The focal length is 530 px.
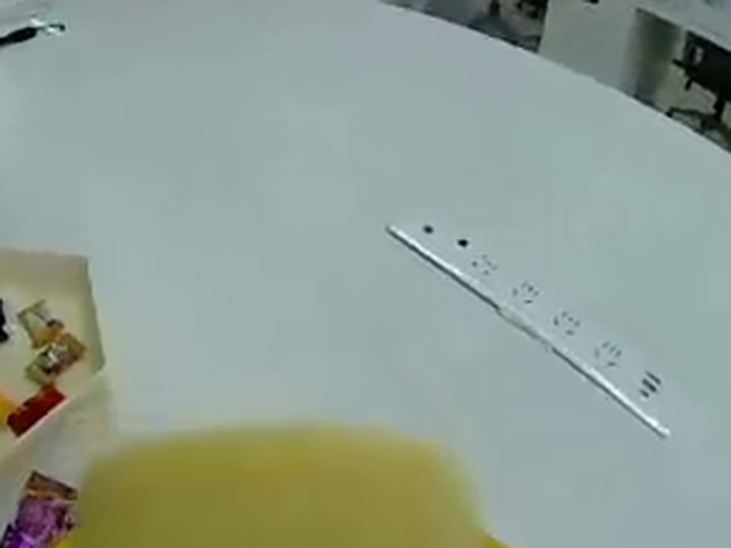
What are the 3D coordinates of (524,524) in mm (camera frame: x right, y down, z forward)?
(98, 145, 277)

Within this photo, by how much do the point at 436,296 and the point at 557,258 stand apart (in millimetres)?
131

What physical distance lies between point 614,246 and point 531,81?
0.42 m

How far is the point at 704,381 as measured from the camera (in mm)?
363

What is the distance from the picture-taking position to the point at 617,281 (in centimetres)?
44.2

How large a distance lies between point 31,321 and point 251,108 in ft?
1.31

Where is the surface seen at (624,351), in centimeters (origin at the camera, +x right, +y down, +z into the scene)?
(20.9, 6.0, 38.2)

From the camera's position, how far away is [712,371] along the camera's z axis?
372mm

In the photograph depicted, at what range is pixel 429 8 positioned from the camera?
2.79 metres

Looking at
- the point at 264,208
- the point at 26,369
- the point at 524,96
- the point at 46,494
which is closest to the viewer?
the point at 46,494

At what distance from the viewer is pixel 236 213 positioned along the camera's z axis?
1.527ft

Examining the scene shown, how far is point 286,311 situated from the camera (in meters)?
0.38

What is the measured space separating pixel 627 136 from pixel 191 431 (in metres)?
0.68

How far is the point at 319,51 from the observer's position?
0.80 m

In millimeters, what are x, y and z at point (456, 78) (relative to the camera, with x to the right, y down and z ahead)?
(145, -292, 751)

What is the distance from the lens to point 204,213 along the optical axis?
1.515 ft

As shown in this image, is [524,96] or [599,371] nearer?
[599,371]

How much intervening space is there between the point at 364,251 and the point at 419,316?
81mm

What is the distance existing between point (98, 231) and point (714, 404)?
0.55 meters

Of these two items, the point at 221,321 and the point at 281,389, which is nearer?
the point at 281,389

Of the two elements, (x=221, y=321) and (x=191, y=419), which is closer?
(x=191, y=419)

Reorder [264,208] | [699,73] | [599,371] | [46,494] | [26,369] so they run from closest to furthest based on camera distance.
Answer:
1. [46,494]
2. [26,369]
3. [599,371]
4. [264,208]
5. [699,73]

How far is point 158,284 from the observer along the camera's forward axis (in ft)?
1.29
